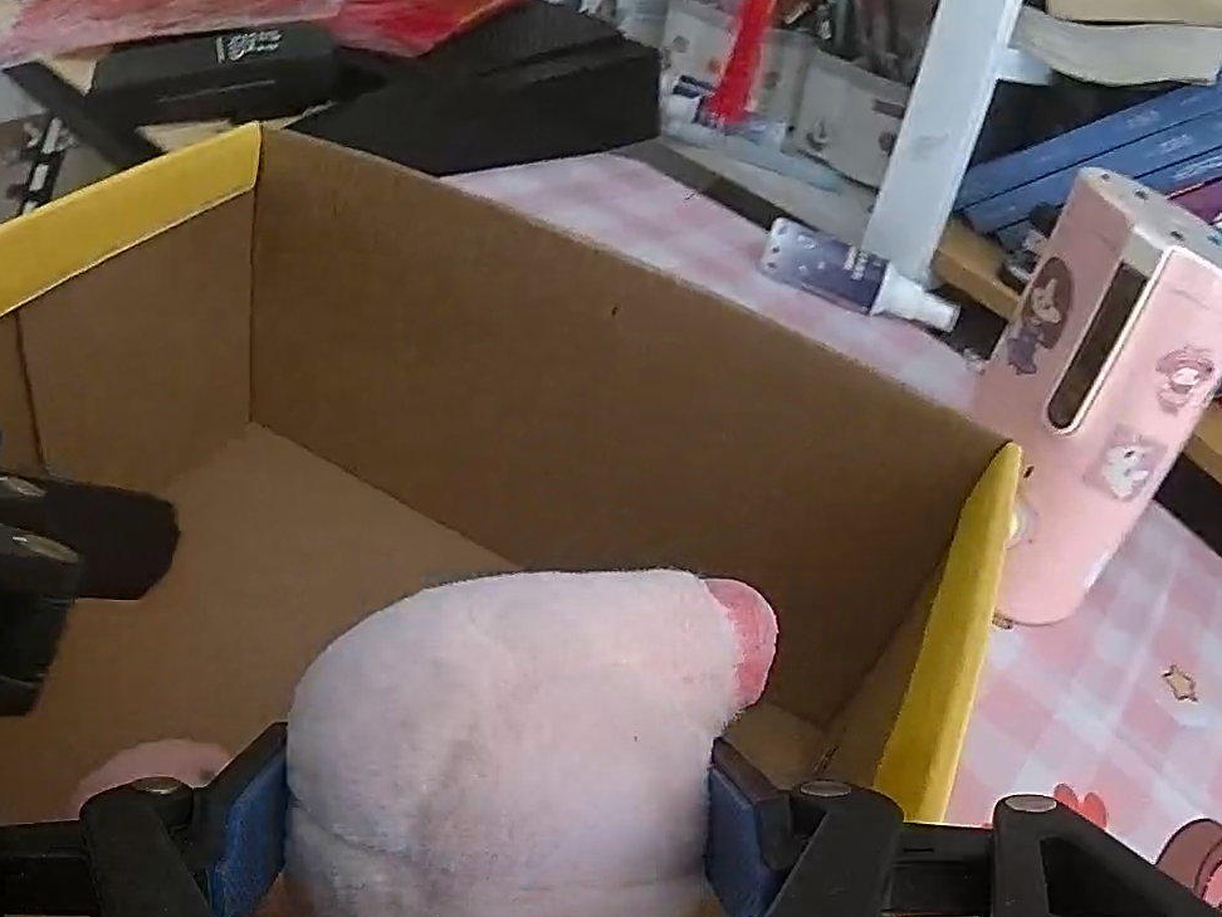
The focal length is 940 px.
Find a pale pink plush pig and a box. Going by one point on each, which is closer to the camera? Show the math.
Pale pink plush pig: pixel (503, 744), depth: about 10.7 cm
Box: pixel (377, 386), depth: about 29.5 cm
Compare the depths: 10.7 < 29.5
Closer to the camera: pale pink plush pig
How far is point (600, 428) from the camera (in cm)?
25.8
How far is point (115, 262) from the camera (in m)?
0.240
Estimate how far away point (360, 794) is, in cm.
10.7
